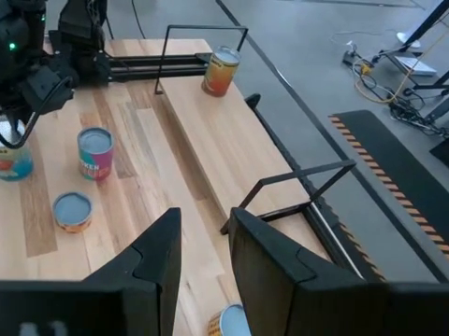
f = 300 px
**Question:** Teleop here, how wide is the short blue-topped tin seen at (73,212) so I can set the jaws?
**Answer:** 6.1 centimetres

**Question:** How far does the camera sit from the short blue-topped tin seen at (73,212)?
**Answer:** 51.5 centimetres

